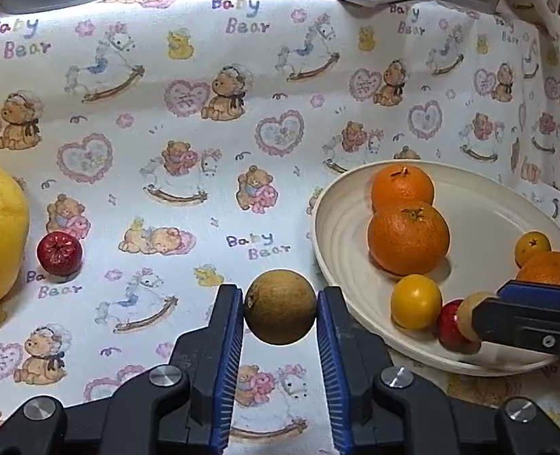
Camera-to-point at (360, 384) range? Tell me briefly. Answer: Roughly 82 mm.
Need depth of the point at (219, 432) from the camera. Tell me briefly. Answer: Depth: 73 mm.
What's the camera depth reading for the point at (42, 155)? Answer in a sentence. Answer: The depth is 226 mm.
Is it the point at (234, 255) or the point at (451, 325) that's closer to the camera? Answer in a sentence. Answer: The point at (451, 325) is nearer the lens.
Distance, the point at (42, 155) to the point at (12, 141)? Answer in a sentence. Answer: It comes to 22 mm.
Please compute the straight-line distance between the point at (451, 325) and the point at (360, 384). Answer in a sentence. Answer: My estimate is 141 mm.
